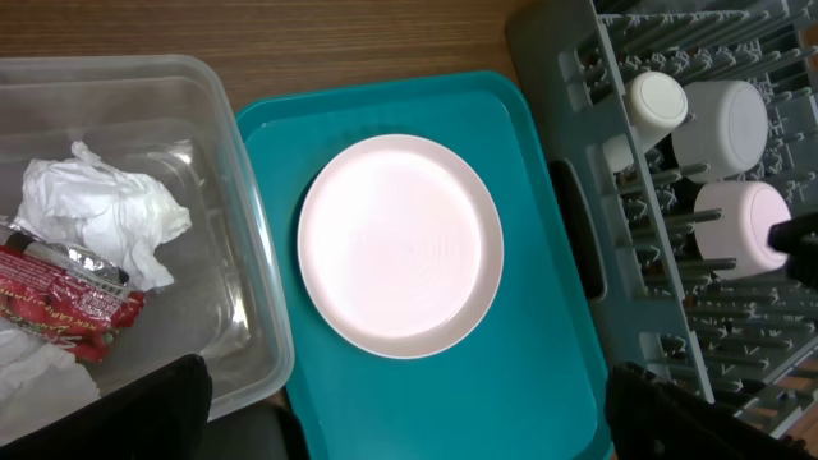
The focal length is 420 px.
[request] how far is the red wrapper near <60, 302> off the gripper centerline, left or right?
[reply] 19.4 centimeters to the left
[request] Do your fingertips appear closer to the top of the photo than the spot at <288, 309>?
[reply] no
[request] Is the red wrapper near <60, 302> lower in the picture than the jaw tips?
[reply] no
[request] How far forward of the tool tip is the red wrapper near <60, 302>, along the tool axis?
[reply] 11.6 centimeters
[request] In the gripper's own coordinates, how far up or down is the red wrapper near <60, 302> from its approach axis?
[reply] 6.3 centimeters down
